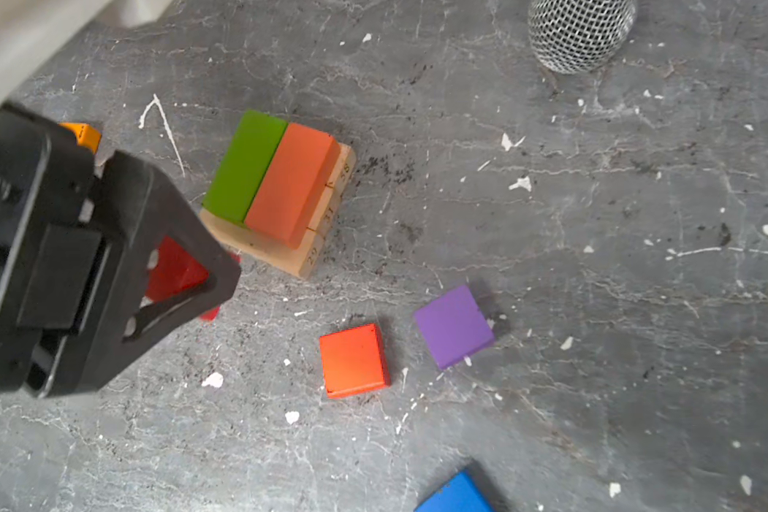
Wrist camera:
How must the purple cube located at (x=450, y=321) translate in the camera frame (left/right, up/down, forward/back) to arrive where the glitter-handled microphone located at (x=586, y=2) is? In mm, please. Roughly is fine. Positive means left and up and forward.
[-60, 138, -13]
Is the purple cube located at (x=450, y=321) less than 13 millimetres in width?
no
